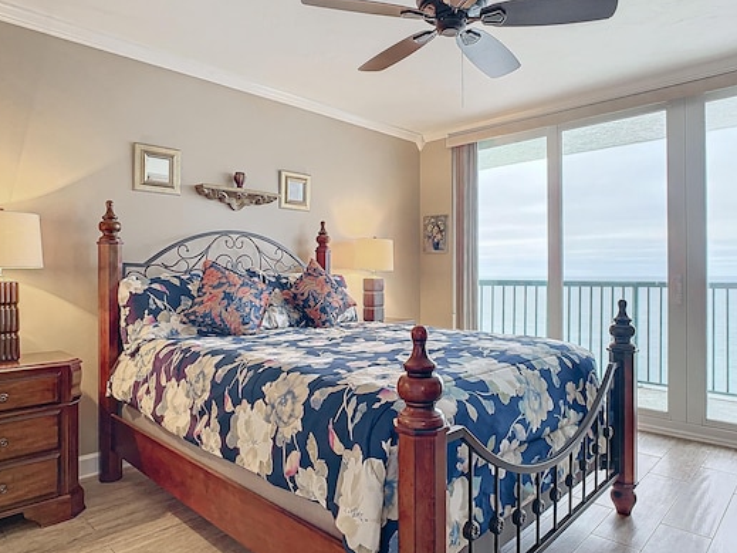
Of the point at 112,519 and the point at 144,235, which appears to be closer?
the point at 112,519

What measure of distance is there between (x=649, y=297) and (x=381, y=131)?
9.27ft

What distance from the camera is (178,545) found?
224 cm

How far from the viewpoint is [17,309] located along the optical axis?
2.55m

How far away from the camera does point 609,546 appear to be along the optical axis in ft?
7.23

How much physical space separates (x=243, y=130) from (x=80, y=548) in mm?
2840

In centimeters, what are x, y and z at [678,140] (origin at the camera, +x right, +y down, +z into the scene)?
(231, -102, 374)

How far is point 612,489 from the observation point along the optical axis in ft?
8.25

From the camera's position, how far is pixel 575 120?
4.24 m

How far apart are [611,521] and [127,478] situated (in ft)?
8.78

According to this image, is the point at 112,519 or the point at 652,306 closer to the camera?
the point at 112,519

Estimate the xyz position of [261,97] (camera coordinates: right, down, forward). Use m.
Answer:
(-0.85, -1.42, 3.93)

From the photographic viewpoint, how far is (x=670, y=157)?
377cm

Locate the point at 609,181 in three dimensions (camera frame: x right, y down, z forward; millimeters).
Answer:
(1997, -790, 4141)

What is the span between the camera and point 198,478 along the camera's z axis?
221 cm

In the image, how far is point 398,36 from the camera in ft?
10.1

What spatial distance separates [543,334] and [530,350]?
2722 millimetres

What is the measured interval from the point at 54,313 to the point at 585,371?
2.90m

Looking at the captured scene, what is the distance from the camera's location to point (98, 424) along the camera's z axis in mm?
3062

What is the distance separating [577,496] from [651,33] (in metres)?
2.72

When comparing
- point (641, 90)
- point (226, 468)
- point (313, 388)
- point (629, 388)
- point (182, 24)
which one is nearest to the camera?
point (313, 388)

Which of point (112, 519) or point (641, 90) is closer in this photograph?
point (112, 519)

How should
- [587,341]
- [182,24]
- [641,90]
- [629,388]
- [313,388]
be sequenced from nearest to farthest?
[313,388]
[629,388]
[182,24]
[641,90]
[587,341]
